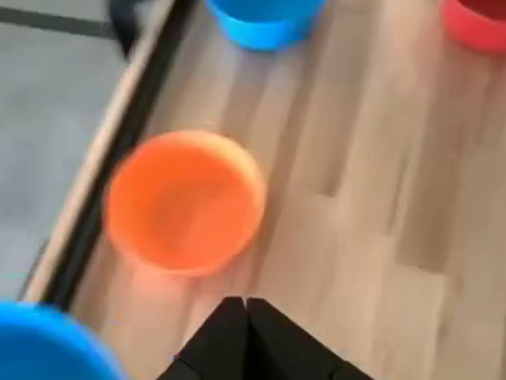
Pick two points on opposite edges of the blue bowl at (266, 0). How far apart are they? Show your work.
True size ≈ 9.7 cm
Edge pixels: (212, 9), (319, 9)
Size in the image = 319 - 212 = 107 px
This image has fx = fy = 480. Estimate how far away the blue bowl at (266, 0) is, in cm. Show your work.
Distance from the camera = focal length * true size / size in the image = 480 * 9.7 / 107 = 43.5 cm
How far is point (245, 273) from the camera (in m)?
0.386
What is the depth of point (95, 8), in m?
1.666
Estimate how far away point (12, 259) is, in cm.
132.4
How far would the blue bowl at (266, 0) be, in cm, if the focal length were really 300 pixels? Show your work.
Distance from the camera = focal length * true size / size in the image = 300 * 9.7 / 107 = 27.2 cm
